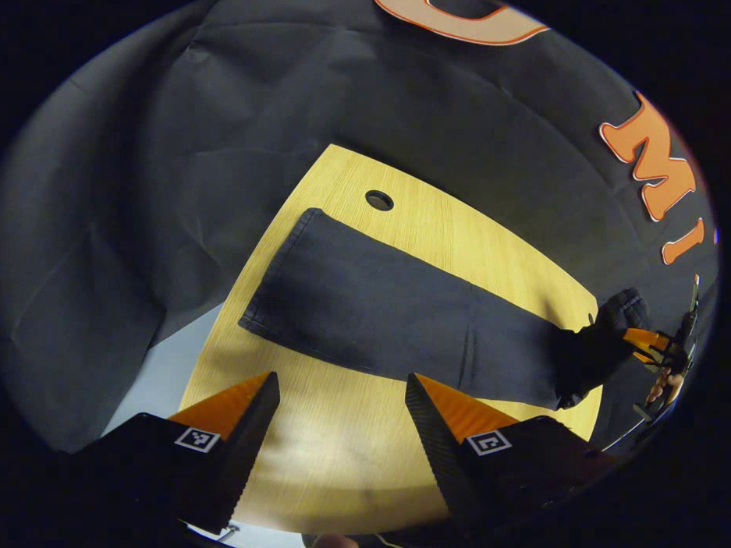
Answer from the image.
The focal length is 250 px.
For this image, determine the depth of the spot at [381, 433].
Roughly 20.8 cm.
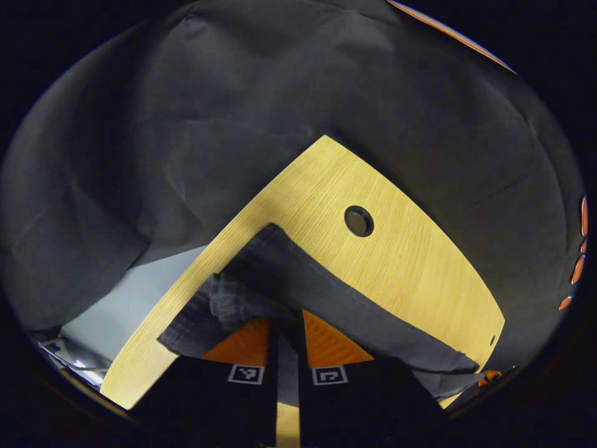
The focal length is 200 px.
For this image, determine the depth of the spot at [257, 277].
Roughly 20.2 cm.
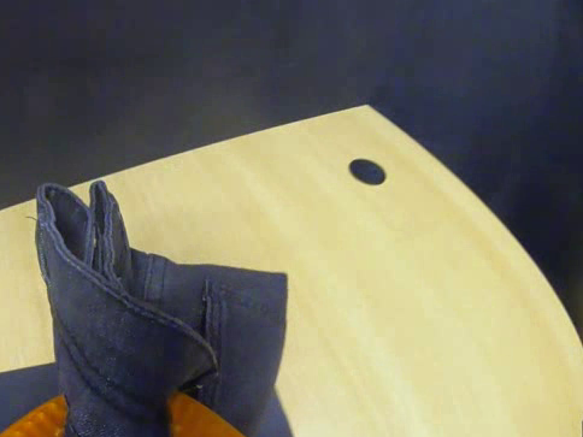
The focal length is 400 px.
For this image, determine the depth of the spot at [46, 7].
Roughly 23.2 cm.
